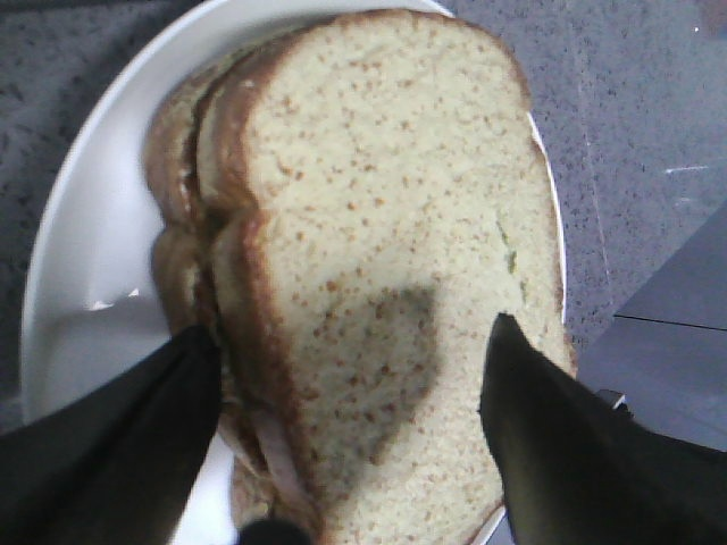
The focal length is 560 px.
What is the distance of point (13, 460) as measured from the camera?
0.066 m

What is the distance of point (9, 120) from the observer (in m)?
0.116

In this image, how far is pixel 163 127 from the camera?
0.119 meters

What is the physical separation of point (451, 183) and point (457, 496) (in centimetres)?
8.3

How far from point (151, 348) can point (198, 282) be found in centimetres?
2.6

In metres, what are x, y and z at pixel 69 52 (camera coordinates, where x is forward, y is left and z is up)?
(0.123, 0.064, 0.043)

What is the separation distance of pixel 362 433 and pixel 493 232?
65 millimetres

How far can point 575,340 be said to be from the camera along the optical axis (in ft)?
0.885

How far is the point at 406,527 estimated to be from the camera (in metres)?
0.136

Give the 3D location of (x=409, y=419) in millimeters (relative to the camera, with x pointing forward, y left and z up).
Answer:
(134, -11, -41)

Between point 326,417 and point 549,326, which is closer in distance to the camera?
point 326,417

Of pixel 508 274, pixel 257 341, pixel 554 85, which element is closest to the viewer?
pixel 257 341

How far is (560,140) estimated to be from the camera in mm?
254

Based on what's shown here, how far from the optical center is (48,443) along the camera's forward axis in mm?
70

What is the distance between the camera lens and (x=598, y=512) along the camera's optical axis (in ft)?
0.251

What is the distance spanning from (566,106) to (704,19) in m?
0.186

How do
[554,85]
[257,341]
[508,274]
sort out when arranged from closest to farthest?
[257,341], [508,274], [554,85]

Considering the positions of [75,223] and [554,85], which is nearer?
[75,223]

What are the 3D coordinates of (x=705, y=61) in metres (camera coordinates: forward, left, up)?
(0.365, -0.222, 0.121)

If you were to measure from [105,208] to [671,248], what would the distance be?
1.081 ft

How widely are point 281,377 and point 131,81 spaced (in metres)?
0.067

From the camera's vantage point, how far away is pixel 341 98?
0.387 ft
